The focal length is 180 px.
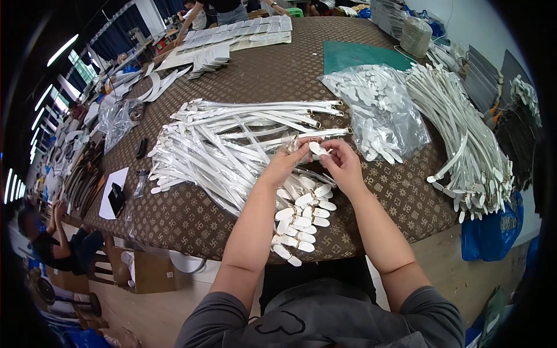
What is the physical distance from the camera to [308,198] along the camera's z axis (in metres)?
0.38

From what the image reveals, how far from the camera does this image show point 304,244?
1.209ft

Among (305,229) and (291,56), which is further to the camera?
(291,56)

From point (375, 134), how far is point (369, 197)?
9.06 inches

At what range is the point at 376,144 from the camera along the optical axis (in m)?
0.43

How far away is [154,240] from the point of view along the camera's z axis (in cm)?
42.4

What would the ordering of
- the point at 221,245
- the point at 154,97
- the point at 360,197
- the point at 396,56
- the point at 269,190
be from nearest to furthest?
the point at 360,197 < the point at 269,190 < the point at 221,245 < the point at 396,56 < the point at 154,97

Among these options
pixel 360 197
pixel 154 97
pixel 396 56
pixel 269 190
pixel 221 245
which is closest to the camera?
pixel 360 197

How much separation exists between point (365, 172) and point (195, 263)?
1207 mm

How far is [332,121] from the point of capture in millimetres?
525

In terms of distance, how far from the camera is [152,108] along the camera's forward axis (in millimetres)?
822

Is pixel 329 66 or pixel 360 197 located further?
pixel 329 66

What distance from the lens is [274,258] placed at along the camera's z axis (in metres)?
0.38

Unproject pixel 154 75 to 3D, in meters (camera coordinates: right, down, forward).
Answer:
(-0.814, -0.653, 0.860)

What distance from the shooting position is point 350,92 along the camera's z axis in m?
0.55

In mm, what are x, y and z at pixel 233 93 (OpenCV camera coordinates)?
(-171, -328, 672)

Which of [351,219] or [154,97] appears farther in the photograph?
[154,97]

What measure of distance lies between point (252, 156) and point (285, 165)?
15.6cm

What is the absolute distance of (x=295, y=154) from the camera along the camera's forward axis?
0.36 meters

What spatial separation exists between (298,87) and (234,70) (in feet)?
1.22

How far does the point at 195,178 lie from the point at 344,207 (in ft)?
1.33

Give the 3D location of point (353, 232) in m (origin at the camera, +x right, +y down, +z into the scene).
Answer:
(0.183, 0.140, 0.372)

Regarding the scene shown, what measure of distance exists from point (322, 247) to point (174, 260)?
1271mm
